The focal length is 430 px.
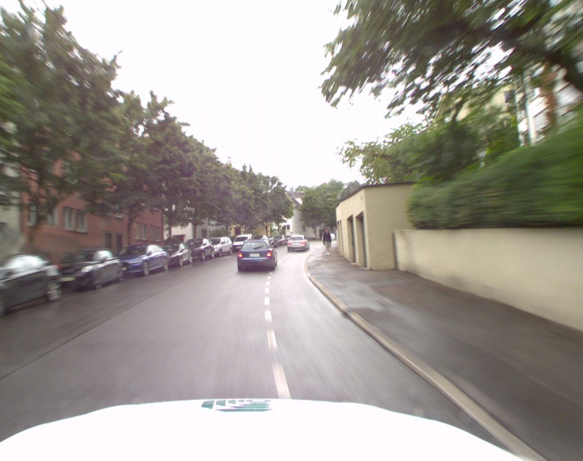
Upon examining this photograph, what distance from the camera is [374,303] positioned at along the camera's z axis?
9.06 metres

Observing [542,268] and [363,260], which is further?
[363,260]

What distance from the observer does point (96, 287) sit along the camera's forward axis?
45.4 feet

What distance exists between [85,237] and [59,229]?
2.85 metres

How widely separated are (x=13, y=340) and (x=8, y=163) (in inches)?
502

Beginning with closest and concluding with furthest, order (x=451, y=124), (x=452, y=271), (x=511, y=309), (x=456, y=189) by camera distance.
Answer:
1. (x=511, y=309)
2. (x=456, y=189)
3. (x=452, y=271)
4. (x=451, y=124)

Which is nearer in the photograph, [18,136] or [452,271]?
[452,271]

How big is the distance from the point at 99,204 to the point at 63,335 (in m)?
18.7

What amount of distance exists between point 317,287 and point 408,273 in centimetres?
315

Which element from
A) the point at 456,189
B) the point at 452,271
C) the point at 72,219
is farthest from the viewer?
the point at 72,219

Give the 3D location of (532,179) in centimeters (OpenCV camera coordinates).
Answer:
(331, -70, 660)

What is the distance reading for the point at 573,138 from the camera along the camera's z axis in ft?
18.1

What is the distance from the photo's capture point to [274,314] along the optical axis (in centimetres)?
851

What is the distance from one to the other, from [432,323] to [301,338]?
1.99 metres

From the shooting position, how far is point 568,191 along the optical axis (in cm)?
568

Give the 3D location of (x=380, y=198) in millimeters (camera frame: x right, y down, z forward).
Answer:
(3279, -1197, 17152)

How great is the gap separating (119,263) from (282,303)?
930cm

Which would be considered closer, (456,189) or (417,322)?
(417,322)

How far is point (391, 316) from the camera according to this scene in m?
7.57

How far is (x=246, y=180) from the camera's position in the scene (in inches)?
2126

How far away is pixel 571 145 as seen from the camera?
17.7 ft

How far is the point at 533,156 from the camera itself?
6495 millimetres

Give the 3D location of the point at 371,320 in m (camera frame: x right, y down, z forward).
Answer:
(1.30, 1.50, 7.52)
